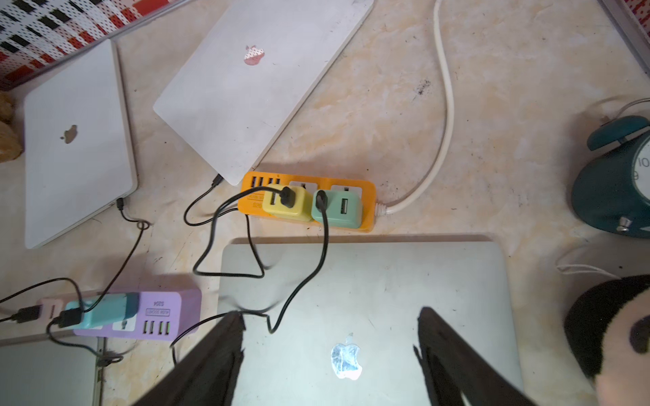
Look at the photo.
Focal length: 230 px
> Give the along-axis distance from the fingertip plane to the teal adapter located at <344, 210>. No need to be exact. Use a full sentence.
Along the gripper's pointing direction, the teal adapter located at <344, 210> lies ahead of the fingertips by 11 centimetres.
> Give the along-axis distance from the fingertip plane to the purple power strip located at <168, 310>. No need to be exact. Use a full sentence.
Along the gripper's pointing direction, the purple power strip located at <168, 310> lies ahead of the fingertips by 12 centimetres.
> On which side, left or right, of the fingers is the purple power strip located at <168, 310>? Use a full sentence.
With the gripper as reference, the purple power strip located at <168, 310> sits to the left.
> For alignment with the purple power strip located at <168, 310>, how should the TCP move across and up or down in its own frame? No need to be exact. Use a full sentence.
The alignment correction needed for the purple power strip located at <168, 310> in gripper coordinates is 19 centimetres left and 14 centimetres down.
